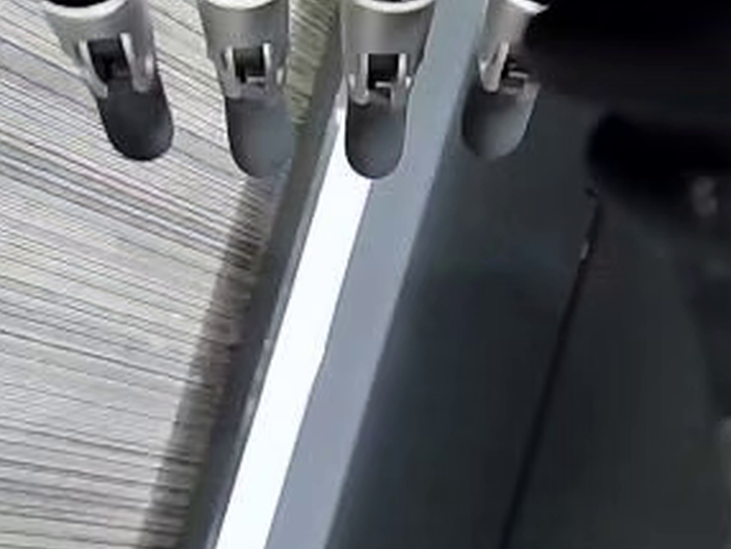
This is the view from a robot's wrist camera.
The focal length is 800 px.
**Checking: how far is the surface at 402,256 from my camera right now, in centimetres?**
66.4

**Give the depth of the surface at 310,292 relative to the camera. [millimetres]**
633

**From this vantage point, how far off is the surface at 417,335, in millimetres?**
686

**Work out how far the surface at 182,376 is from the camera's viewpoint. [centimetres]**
72.3

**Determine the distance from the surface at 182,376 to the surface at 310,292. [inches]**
6.8

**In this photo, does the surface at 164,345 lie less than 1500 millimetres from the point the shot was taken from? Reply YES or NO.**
YES.

